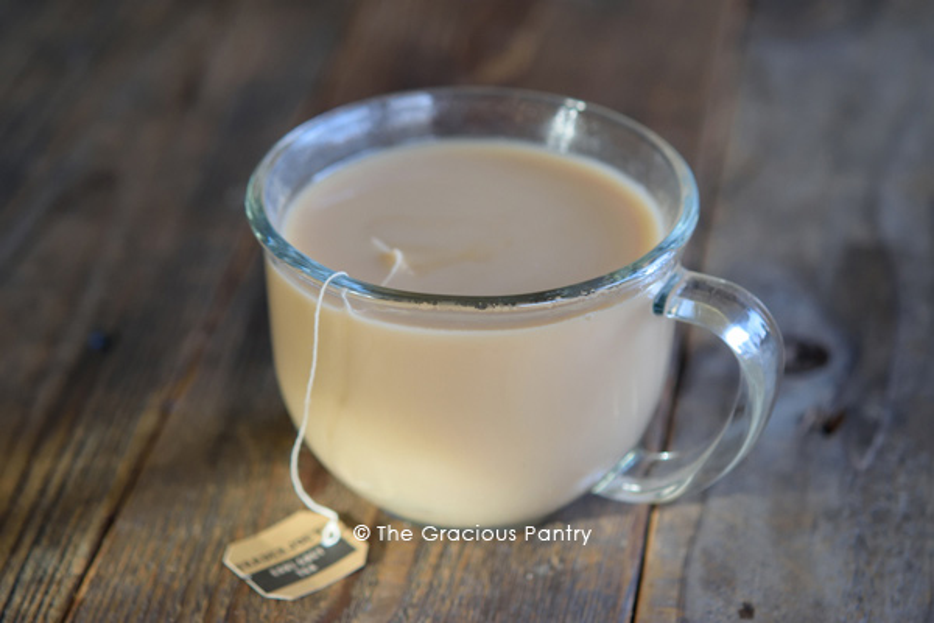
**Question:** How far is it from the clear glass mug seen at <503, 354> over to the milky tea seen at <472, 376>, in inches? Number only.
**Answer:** 0.3

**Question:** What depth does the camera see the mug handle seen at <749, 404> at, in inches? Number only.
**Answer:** 15.7

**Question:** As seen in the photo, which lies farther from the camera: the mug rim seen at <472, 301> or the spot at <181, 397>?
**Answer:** spot at <181, 397>

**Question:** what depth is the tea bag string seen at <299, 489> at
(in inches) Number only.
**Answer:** 15.9

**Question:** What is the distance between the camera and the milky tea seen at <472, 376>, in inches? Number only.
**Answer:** 14.8

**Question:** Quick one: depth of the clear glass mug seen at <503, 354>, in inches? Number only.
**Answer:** 14.7

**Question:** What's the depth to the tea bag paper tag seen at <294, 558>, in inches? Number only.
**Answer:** 16.2

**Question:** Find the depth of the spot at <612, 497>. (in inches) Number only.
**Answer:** 16.9

